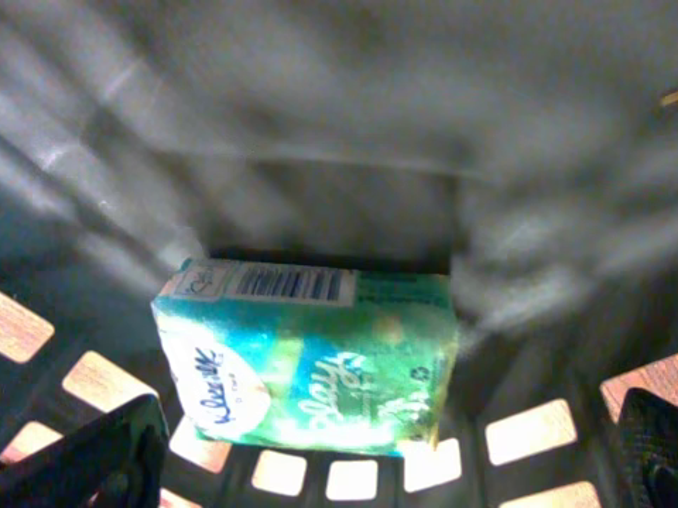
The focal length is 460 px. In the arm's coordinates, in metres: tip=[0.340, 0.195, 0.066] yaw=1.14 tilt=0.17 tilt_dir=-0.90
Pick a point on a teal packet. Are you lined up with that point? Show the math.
Teal packet: at (311, 347)
Going straight down, the gripper lands at: (399, 334)
Offset right in the picture ~ -0.022 m
Offset up in the picture ~ -0.002 m
Picture right, in the arm's axes = (cos(yaw), sin(yaw)) = (cos(1.14), sin(1.14)) = (0.418, 0.909)
Picture up, in the arm's axes = (-sin(yaw), cos(yaw)) = (-0.909, 0.418)
Move = offset right * picture right + offset up * picture up = -0.022 * (0.418, 0.909) + (-0.002) * (-0.909, 0.418) = (-0.007, -0.021) m
Goal = tip + move = (0.340, 0.195) + (-0.007, -0.021) = (0.333, 0.174) m
Length of the move = sqrt((-0.007)**2 + (-0.021)**2) = 0.022 m
Lined up (within 0.02 m)? 0.022 >= 0.02, so no
